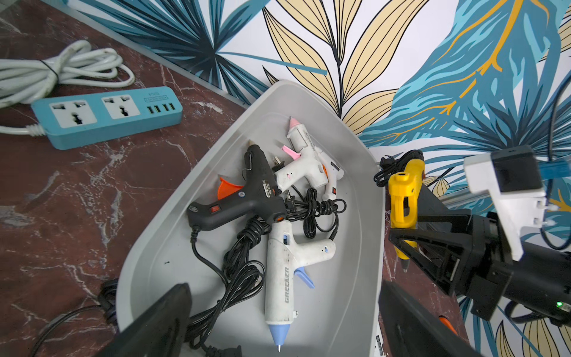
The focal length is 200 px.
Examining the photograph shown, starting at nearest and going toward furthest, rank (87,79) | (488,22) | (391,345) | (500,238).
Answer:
(391,345)
(500,238)
(87,79)
(488,22)

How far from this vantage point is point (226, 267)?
0.286m

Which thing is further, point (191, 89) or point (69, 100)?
point (191, 89)

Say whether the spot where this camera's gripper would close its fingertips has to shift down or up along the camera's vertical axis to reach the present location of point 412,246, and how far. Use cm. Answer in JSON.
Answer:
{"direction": "down", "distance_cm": 3.1}

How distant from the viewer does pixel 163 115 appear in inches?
12.13

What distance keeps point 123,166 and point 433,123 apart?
640mm

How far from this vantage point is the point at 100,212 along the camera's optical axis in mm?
248

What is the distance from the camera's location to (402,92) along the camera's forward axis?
43.3 cm

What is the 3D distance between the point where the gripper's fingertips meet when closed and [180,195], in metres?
0.172

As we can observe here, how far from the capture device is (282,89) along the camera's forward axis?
1.329 ft

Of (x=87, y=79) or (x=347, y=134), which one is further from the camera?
(x=347, y=134)

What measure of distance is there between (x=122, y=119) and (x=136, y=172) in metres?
0.069

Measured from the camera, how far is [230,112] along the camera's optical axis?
41.7 cm

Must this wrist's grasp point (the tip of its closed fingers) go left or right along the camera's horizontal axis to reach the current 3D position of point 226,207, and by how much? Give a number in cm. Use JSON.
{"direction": "left", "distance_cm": 8.3}

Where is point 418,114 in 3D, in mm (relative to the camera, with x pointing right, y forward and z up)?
(318, 476, 140)

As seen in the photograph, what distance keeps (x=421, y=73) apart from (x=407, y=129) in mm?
149

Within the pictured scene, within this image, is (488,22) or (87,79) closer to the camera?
(87,79)

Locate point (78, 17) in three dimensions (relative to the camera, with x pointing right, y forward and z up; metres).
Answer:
(-0.349, 0.337, 0.253)

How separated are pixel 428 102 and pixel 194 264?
549 mm

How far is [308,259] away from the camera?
0.344 m

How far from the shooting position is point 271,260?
310mm

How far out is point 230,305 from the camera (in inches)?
9.92

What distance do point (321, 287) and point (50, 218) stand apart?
39.0 cm

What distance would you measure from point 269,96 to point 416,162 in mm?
263

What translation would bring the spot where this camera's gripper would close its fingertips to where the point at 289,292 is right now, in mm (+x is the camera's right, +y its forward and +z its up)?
(6, 195, -105)

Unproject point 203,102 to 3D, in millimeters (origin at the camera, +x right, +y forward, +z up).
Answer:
(-159, 391, 138)

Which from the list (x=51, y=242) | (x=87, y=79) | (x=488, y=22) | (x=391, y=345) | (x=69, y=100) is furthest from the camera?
(x=488, y=22)
